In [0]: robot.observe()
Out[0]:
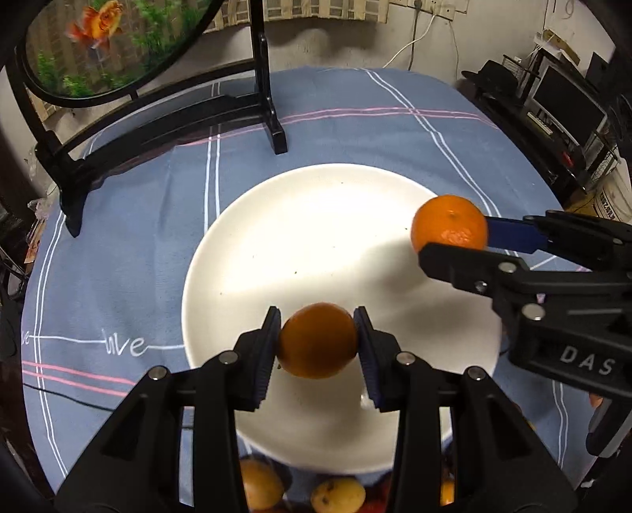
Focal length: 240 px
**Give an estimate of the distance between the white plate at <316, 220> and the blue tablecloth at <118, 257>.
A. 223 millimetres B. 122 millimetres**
A. 223 millimetres

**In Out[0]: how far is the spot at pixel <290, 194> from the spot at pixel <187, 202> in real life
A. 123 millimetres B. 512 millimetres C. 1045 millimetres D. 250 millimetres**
A. 123 millimetres

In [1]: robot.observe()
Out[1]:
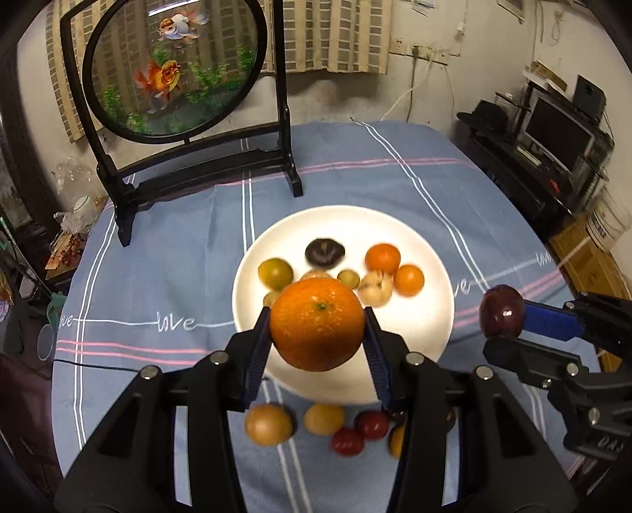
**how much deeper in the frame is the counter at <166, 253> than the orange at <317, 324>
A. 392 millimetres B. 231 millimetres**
B. 231 millimetres

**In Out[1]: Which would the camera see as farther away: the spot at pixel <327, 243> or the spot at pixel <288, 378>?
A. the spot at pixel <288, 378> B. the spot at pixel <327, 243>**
B. the spot at pixel <327, 243>

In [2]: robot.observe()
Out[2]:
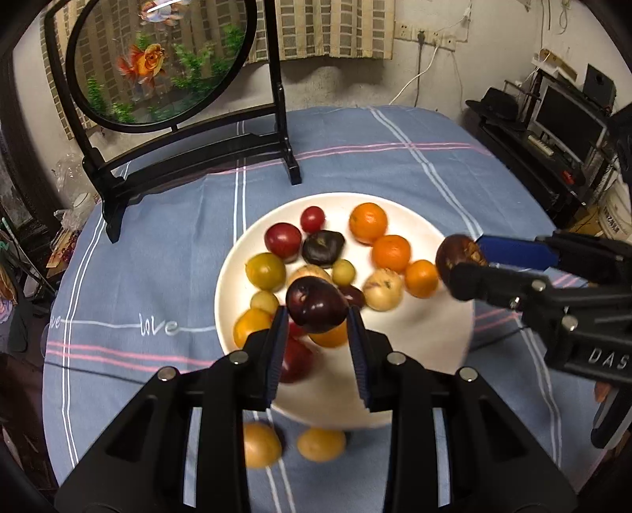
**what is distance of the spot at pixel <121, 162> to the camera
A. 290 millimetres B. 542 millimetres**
A. 290 millimetres

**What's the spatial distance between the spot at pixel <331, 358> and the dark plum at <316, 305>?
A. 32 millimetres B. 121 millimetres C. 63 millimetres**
B. 121 millimetres

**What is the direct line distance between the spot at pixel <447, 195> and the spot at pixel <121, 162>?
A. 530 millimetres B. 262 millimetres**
A. 530 millimetres

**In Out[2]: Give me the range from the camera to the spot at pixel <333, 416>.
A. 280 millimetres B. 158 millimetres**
B. 158 millimetres

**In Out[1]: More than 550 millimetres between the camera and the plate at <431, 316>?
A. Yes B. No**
B. No

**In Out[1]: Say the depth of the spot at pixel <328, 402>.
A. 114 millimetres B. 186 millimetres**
B. 186 millimetres

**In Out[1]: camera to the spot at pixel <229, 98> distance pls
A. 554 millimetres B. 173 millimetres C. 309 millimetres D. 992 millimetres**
C. 309 millimetres

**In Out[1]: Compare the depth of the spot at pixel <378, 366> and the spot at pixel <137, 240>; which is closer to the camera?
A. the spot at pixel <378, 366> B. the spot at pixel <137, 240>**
A. the spot at pixel <378, 366>

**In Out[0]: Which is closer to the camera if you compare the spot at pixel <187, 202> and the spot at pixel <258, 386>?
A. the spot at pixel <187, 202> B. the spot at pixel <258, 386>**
B. the spot at pixel <258, 386>

